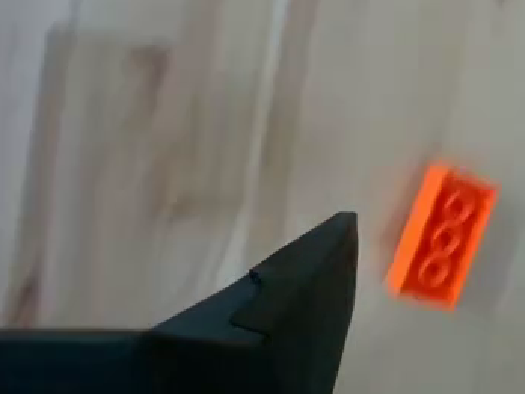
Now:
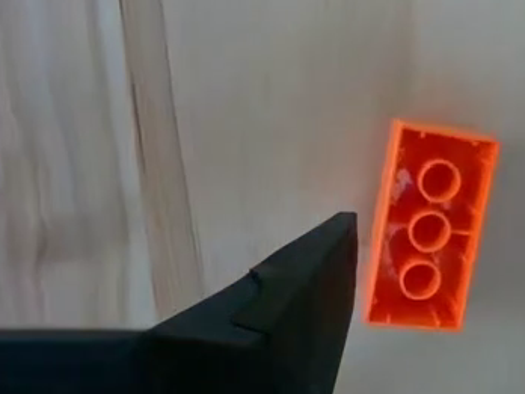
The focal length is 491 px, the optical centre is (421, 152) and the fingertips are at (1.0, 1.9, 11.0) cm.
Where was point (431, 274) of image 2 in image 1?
[438, 270]
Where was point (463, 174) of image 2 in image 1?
[471, 207]
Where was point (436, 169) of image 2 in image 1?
[456, 201]
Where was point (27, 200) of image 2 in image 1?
[179, 174]
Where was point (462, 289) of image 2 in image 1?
[458, 283]
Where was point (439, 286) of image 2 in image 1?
[444, 279]
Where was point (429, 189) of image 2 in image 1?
[450, 212]
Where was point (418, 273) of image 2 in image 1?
[430, 269]
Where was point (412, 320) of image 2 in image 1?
[426, 299]
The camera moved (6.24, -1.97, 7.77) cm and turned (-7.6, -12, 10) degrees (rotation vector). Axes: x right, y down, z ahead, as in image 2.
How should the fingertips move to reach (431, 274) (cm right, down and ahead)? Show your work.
Match in image 1: (438, 270)
Lens distortion: small
Corrected for the turn = (438, 270) rotated by (7.6, 12, -10) degrees = (556, 192)
Shift in x = 556 − 431 = 125 px
Pixels from centre = 556 − 421 = 135 px
Depth = (focal length × move right − pixels from centre × move ahead) ÷ shift = (491 × 6.24 − 135 × 7.77) ÷ 125 = (3063.84 − 1048.95) ÷ 125 = 2014.89 ÷ 125 = 16.1 cm
Right of the camera = (x − centre x) × depth ÷ focal length = (431 − 421) × 16.1 ÷ 491 = 0.3 cm
Down from the camera = (y − centre y) × depth ÷ focal length = (274 − 152) × 16.1 ÷ 491 = 4.0 cm
Offset = (right, down, depth) − fingertips = (0.3, 4.0, 16.1) − (1.0, 1.9, 11.0) = (-0.7, 2.1, 5.1) cm
Is that point where the fingertips would close? no
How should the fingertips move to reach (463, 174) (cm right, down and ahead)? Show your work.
Match in image 1: (471, 207)
Lens distortion: small
Corrected for the turn = (471, 207) rotated by (7.6, 12, -10) degrees = (581, 124)
Shift in x = 581 − 463 = 118 px
Pixels from centre = 581 − 421 = 160 px
Depth = (focal length × move right − pixels from centre × move ahead) ÷ shift = (491 × 6.24 − 160 × 7.77) ÷ 118 = (3063.84 − 1243.2) ÷ 118 = 1820.64 ÷ 118 = 15.4 cm
Right of the camera = (x − centre x) × depth ÷ focal length = (463 − 421) × 15.4 ÷ 491 = 1.3 cm
Down from the camera = (y − centre y) × depth ÷ focal length = (174 − 152) × 15.4 ÷ 491 = 0.7 cm
Offset = (right, down, depth) − fingertips = (1.3, 0.7, 15.4) − (1.0, 1.9, 11.0) = (0.3, -1.2, 4.4) cm
Is that point where the fingertips would close? no
